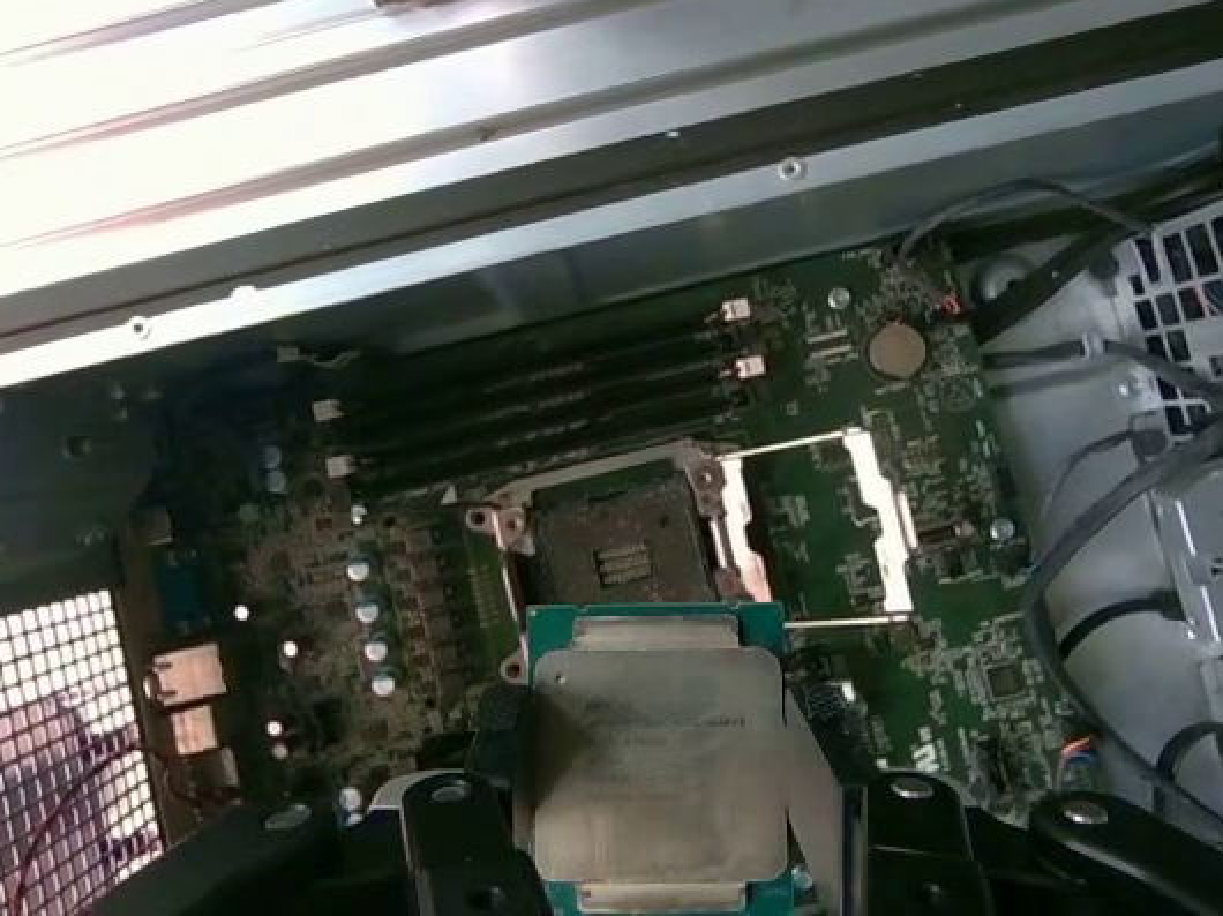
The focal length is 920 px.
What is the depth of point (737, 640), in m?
0.16
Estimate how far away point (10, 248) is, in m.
0.36
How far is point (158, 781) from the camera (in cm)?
29.4
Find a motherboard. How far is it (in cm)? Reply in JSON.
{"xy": [771, 432], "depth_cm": 33.0}
